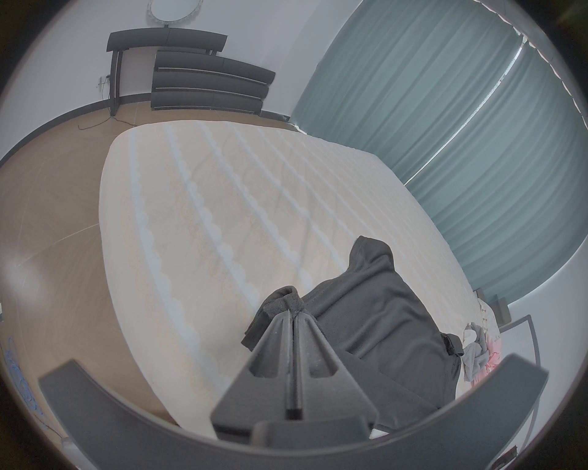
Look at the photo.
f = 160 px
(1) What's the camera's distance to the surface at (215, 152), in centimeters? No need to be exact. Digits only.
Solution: 26
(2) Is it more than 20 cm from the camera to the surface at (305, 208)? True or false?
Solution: true
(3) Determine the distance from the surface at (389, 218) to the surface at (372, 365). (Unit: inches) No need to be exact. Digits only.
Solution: 17
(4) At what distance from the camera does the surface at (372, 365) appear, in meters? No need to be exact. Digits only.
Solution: 0.16
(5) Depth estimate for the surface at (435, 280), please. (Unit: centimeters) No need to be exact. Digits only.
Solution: 42
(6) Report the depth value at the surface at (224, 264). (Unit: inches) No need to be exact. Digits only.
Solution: 7
